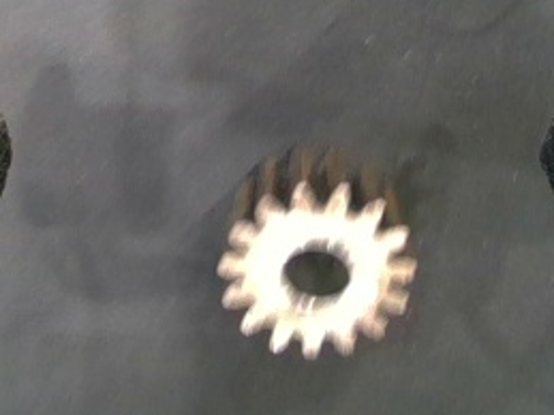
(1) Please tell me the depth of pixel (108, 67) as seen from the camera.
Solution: Estimated at 0.160 metres.
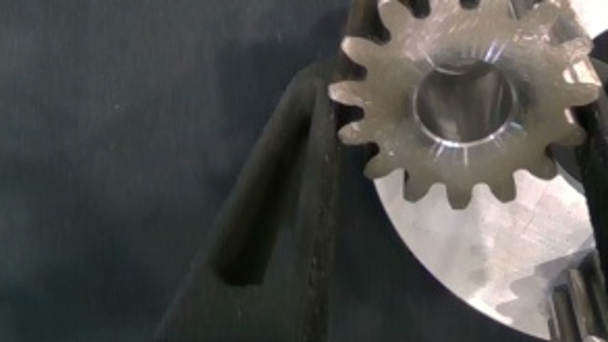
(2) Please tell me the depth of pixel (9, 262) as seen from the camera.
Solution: Estimated at 0.213 metres.
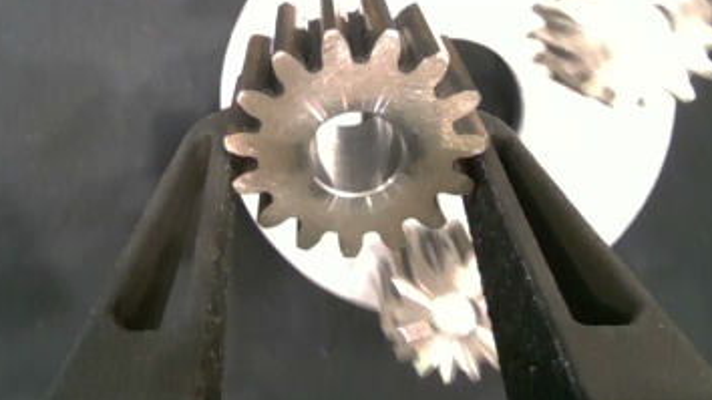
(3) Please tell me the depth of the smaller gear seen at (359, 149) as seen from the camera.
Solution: Estimated at 0.114 metres.
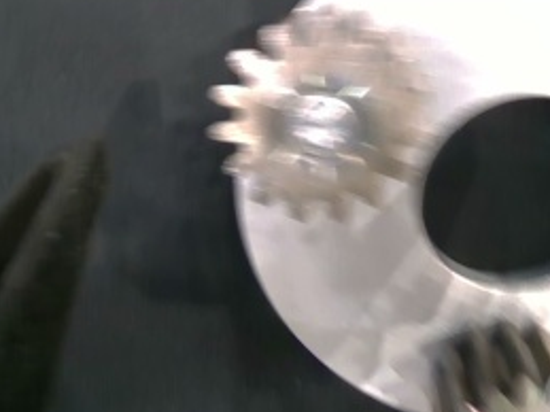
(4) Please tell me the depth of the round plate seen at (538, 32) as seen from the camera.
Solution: Estimated at 0.148 metres.
